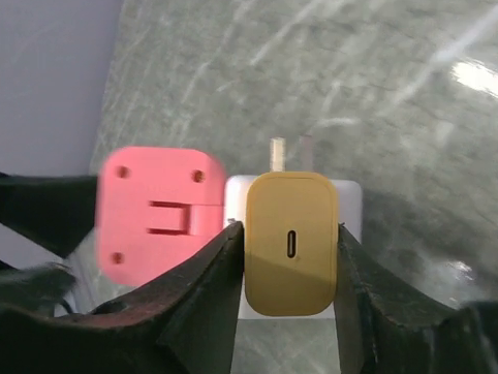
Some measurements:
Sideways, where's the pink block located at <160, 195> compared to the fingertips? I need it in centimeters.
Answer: 6.2 centimeters left
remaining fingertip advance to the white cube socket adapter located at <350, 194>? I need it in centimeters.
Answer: approximately 2.3 centimeters
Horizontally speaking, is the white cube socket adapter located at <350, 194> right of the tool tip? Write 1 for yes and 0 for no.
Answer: 1
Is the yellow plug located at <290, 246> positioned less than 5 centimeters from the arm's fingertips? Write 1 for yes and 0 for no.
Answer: 1
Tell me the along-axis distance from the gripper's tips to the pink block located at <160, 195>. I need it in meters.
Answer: approximately 0.036 meters
